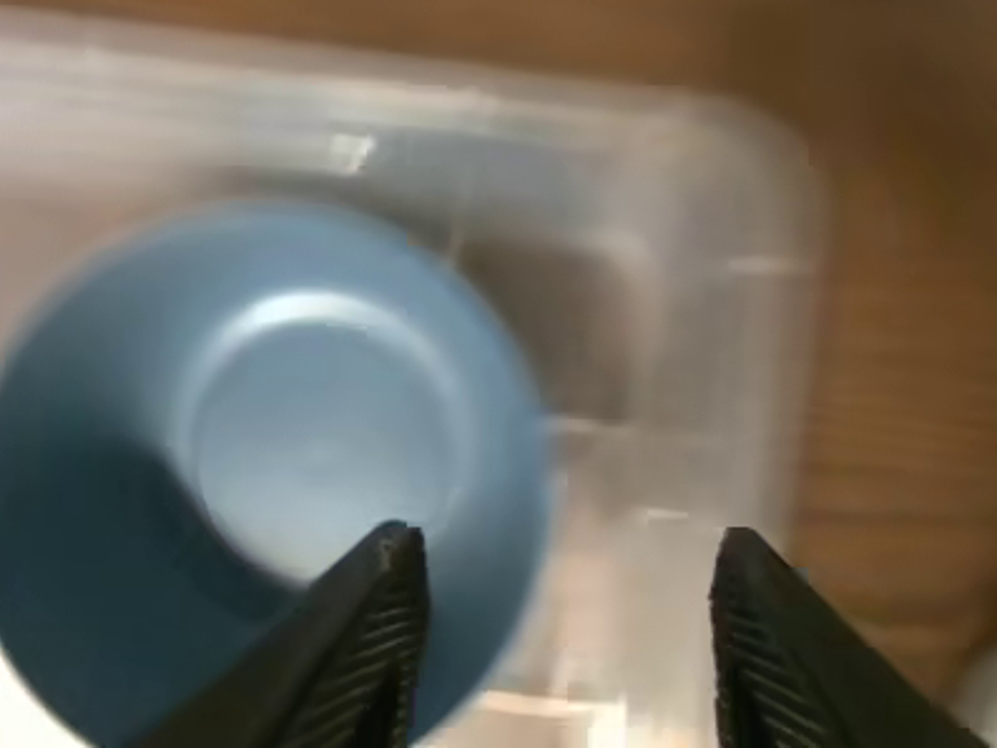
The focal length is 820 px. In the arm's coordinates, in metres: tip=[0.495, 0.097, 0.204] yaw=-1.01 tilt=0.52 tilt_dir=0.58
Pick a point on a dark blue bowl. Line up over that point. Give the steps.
Dark blue bowl: at (254, 470)
Where the gripper would land: (568, 434)
Offset right in the image ≈ -0.112 m
Offset up in the image ≈ -0.011 m
Image right, in the arm's axes = (cos(yaw), sin(yaw)) = (cos(-1.01), sin(-1.01)) = (0.532, -0.847)
Image up, in the arm's axes = (-sin(yaw), cos(yaw)) = (0.847, 0.532)
Move = offset right × image right + offset up × image up = -0.112 × (0.532, -0.847) + (-0.011) × (0.847, 0.532) = (-0.069, 0.089) m
Goal = tip + move = (0.495, 0.097) + (-0.069, 0.089) = (0.426, 0.186) m
Length of the move = √((-0.069)² + 0.089²) = 0.113 m
Already lined up (within 0.02 m)? 0.113 ≥ 0.02, so no
